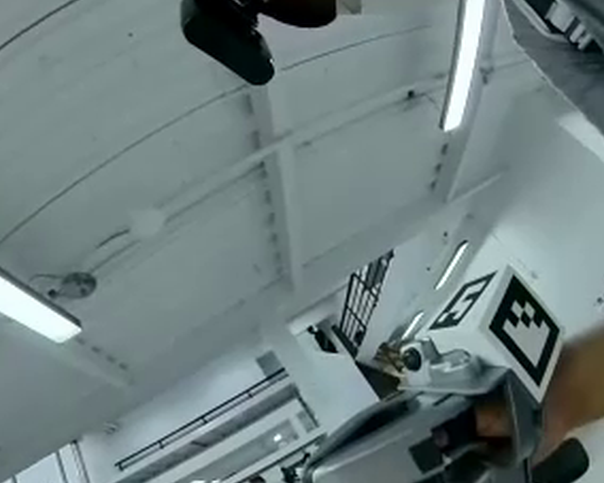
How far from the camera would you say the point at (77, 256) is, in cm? 183.6 centimetres.
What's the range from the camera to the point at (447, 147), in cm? 370.3 centimetres.
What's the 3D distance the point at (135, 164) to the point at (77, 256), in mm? 741 millimetres.
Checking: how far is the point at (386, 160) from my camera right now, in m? 3.265 metres.
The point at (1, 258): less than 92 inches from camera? Yes.
